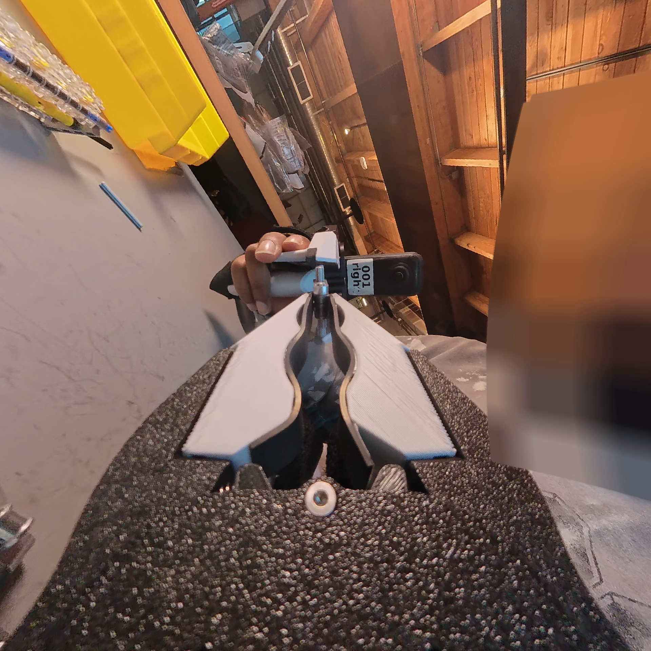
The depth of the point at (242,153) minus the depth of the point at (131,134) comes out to 274 mm.
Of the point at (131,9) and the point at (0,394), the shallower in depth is the point at (0,394).
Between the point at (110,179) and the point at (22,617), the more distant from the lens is the point at (110,179).
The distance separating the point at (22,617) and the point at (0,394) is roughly 66 mm.
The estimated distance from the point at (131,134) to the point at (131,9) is 100 mm.
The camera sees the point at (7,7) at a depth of 222 mm.
